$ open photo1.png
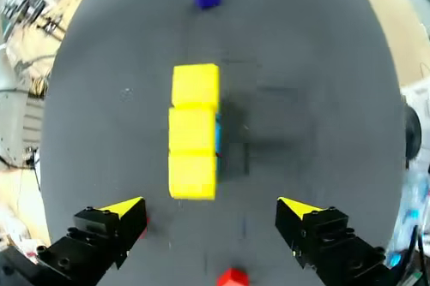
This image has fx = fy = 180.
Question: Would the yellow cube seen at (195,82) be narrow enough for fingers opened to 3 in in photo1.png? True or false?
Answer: true

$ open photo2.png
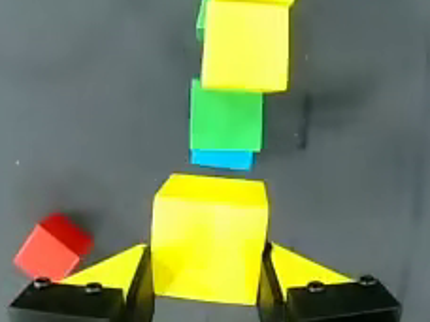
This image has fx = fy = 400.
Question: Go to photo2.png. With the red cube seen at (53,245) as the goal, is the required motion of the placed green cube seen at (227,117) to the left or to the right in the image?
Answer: left

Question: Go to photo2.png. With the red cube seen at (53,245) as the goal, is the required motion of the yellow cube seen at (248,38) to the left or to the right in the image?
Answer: left

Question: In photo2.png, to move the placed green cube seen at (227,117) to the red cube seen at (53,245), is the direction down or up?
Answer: down

